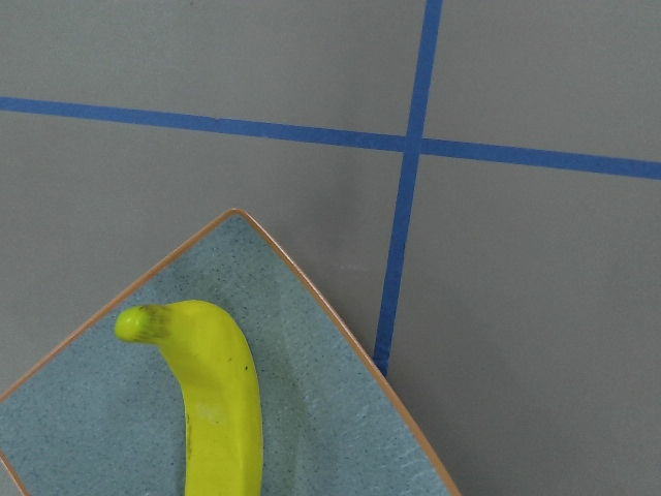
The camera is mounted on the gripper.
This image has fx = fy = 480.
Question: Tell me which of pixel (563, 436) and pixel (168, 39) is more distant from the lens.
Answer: Pixel (168, 39).

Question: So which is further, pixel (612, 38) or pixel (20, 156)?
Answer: Pixel (20, 156).

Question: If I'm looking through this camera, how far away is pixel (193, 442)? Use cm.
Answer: Approx. 25.2 cm.

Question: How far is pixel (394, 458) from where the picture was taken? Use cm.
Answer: Approx. 24.7 cm.

